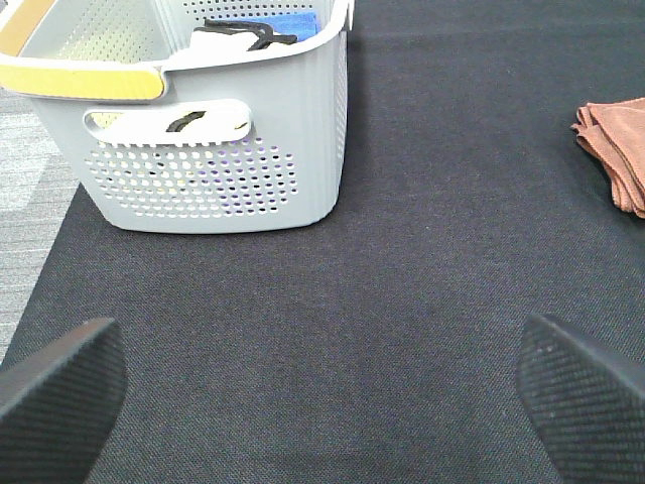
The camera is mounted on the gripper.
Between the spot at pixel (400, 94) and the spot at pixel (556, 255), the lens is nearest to the spot at pixel (556, 255).
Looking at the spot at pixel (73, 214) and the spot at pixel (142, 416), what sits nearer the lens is the spot at pixel (142, 416).
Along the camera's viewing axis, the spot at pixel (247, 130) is 34.8 centimeters out.
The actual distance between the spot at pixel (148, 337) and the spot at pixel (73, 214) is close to 17.4 centimeters.
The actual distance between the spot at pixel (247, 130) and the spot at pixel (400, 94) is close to 27.9 centimeters.
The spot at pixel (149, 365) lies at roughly 37.9 centimeters from the camera.
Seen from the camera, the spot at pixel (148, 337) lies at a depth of 39.4 centimeters.
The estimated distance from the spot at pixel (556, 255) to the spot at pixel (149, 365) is 33.7 centimeters.
